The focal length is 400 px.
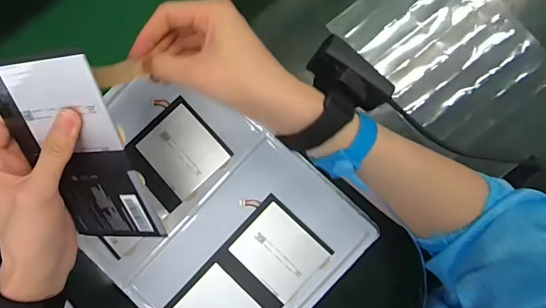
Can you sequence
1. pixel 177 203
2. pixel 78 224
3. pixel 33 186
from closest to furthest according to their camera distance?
pixel 33 186, pixel 78 224, pixel 177 203

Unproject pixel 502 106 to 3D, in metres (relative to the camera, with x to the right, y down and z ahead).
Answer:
(0.238, -0.050, 0.472)

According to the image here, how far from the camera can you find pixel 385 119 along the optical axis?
1.493ft

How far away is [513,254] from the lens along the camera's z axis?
335 millimetres

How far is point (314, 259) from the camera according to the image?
0.45 m

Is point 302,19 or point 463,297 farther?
point 302,19

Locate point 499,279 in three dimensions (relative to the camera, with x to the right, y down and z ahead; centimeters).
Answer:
(16.4, 9.3, 33.0)

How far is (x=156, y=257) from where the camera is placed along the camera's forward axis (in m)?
0.44

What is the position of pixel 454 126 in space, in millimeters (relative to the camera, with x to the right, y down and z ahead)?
(190, -29, 470)

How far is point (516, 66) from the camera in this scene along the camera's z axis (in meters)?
0.47

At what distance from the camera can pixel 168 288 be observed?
43.6cm

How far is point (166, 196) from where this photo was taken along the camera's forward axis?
17.25 inches

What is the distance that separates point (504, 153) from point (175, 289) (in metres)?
0.38

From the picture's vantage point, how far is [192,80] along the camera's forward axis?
30.1cm

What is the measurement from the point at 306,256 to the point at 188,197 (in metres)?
0.14

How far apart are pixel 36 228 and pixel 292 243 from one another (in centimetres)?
26.9

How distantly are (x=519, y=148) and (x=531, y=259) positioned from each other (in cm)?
18.0

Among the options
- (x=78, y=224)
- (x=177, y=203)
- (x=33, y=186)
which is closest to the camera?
(x=33, y=186)

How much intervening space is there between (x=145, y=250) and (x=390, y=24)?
36.7 centimetres

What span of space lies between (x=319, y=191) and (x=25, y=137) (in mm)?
292

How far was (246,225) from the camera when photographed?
44.6 cm

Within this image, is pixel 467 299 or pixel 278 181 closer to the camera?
pixel 467 299

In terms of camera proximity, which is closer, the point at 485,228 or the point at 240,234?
the point at 485,228
